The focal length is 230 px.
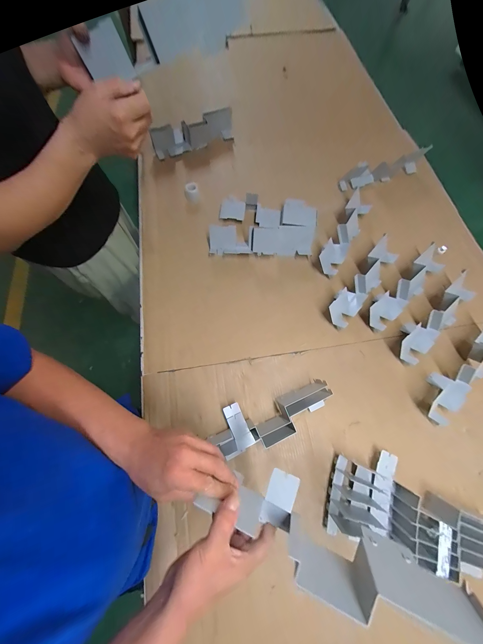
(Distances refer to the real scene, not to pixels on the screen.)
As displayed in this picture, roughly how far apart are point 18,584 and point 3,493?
71 millimetres

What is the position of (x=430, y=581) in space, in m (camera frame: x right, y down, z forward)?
(0.215, 0.295, 0.263)

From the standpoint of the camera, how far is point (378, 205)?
824 mm

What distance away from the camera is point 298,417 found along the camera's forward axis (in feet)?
1.917

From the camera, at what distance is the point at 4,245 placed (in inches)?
16.32

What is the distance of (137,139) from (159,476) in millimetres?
494

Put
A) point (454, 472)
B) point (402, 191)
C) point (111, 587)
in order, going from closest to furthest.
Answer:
point (111, 587), point (454, 472), point (402, 191)

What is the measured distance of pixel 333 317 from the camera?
25.41 inches

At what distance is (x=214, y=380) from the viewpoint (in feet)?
2.011

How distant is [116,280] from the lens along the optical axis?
675 millimetres

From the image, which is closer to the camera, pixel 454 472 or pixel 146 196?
pixel 454 472

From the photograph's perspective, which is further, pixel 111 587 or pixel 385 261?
pixel 385 261

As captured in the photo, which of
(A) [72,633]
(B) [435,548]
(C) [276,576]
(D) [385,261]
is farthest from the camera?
(D) [385,261]

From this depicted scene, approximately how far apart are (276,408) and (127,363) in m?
1.108

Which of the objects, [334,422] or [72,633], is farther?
[334,422]

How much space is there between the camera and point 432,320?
627 millimetres

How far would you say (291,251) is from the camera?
768 mm

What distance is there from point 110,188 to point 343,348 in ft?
2.614

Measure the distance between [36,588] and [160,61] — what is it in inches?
29.93

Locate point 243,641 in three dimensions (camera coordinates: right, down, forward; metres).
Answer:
(0.004, 0.617, 0.446)

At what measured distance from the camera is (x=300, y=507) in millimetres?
526

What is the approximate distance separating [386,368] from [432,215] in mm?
599

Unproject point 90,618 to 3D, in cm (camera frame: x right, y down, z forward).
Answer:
(-16.3, 32.0, 24.9)
